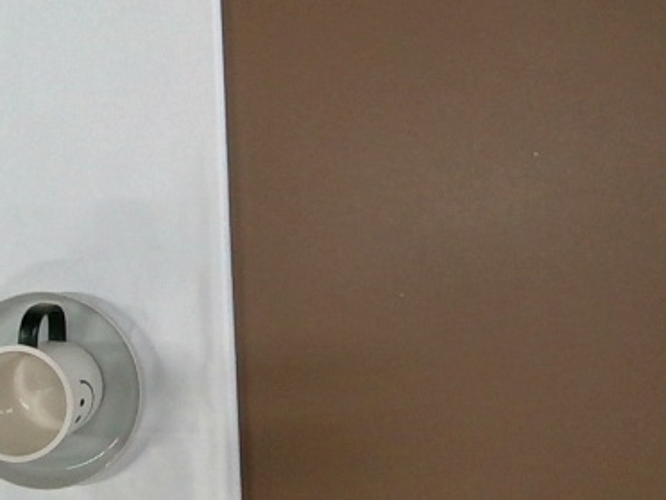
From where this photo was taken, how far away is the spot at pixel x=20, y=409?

643 mm

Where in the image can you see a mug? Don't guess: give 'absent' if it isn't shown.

x=13, y=400

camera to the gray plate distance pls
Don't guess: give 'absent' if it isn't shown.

643 mm

